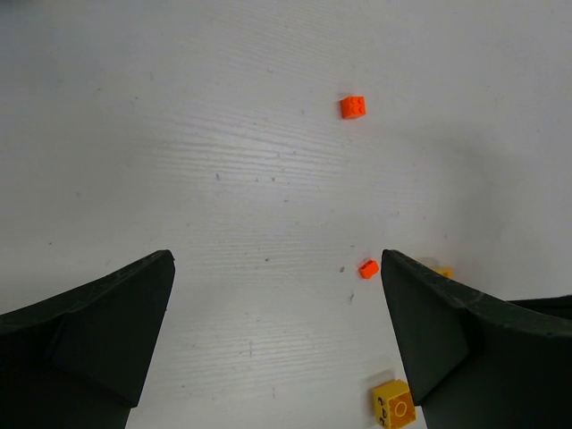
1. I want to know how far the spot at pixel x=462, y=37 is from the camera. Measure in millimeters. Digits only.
366
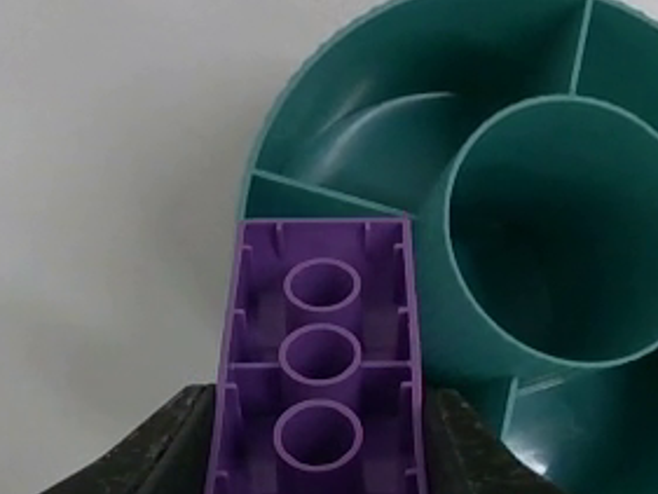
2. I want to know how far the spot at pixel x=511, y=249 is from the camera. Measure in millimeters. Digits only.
296
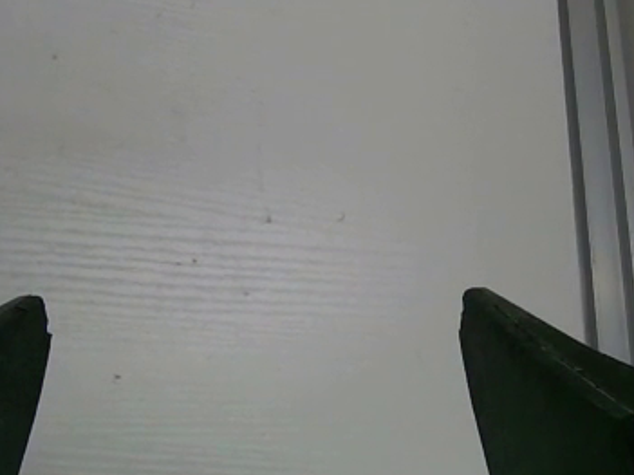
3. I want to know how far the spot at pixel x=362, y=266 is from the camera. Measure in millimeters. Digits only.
348
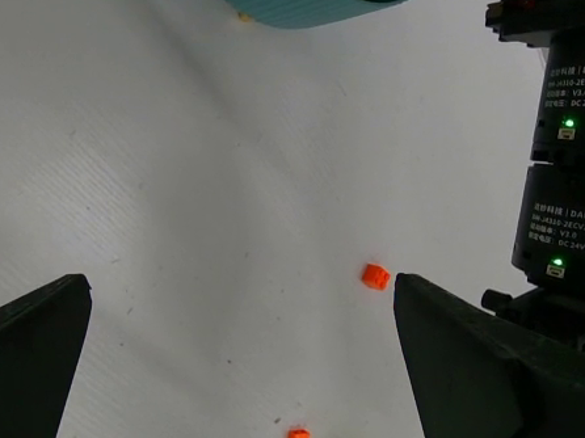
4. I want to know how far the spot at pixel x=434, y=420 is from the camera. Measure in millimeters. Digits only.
119
